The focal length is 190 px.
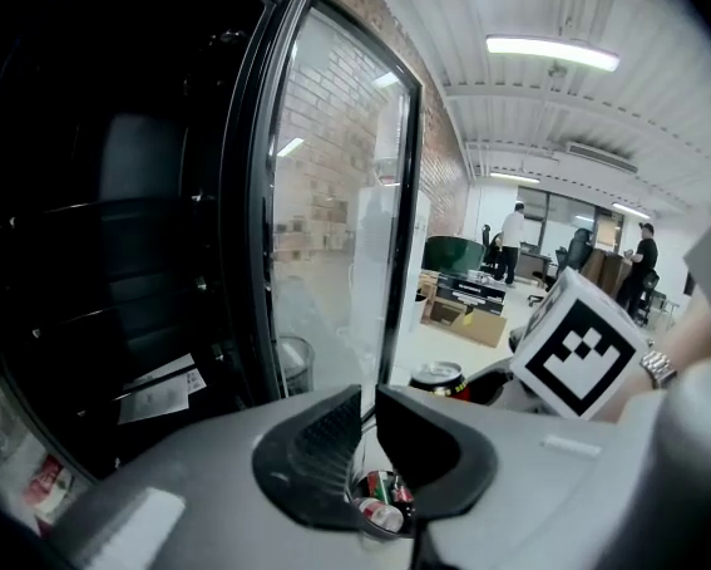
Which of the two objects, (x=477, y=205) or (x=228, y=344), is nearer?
(x=228, y=344)

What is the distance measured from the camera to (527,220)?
142.93 inches

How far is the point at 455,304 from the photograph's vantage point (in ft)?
3.953

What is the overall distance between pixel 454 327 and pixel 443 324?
0.275 feet

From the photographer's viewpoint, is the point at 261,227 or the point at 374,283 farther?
the point at 374,283

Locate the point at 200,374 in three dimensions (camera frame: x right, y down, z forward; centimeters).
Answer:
(-40.8, 22.5, 38.9)

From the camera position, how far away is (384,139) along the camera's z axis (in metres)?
0.343

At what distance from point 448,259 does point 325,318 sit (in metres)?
1.952

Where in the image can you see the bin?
[386,496]

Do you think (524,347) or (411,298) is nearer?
(524,347)

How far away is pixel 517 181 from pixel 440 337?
495.5 cm

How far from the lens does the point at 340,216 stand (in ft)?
1.065

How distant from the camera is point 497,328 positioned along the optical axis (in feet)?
3.432

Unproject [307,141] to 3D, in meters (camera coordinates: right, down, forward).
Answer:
(-0.069, -0.202, 0.231)

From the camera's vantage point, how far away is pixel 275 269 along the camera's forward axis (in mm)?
249

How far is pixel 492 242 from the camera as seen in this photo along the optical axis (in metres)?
3.468

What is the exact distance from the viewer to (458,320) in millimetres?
1208

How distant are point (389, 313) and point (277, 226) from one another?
1.168 feet
